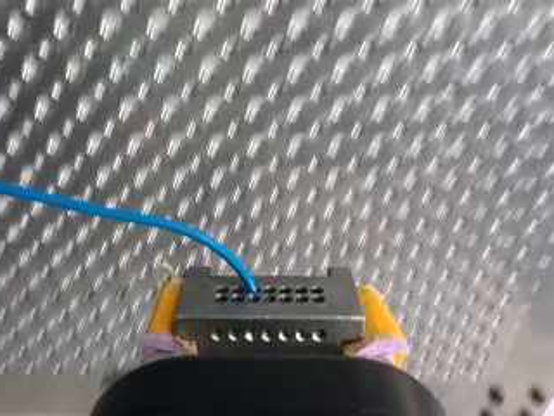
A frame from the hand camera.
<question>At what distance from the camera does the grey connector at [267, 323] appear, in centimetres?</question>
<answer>The grey connector at [267, 323] sits about 12.6 centimetres away.</answer>
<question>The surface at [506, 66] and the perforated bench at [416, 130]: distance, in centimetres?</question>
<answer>My estimate is 4.6 centimetres.</answer>
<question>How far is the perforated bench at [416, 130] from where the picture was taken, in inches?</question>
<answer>I'd say 10.0 inches.</answer>
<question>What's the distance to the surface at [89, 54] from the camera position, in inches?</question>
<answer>Its depth is about 9.1 inches.</answer>
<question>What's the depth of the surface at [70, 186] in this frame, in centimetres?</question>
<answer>It's roughly 27.4 centimetres from the lens.</answer>
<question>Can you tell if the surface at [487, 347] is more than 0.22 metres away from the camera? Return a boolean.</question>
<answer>true</answer>
